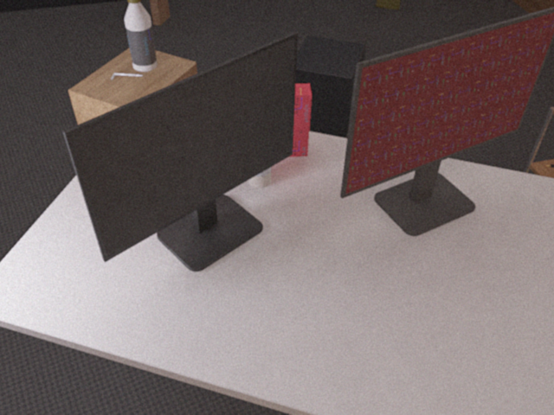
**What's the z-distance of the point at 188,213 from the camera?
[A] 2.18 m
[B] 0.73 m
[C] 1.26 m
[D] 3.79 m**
[C] 1.26 m

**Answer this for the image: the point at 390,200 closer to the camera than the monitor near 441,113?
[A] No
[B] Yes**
[A] No

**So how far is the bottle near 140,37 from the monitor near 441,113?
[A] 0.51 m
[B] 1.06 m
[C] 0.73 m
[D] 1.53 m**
[C] 0.73 m

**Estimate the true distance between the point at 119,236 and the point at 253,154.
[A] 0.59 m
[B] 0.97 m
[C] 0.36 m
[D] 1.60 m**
[C] 0.36 m

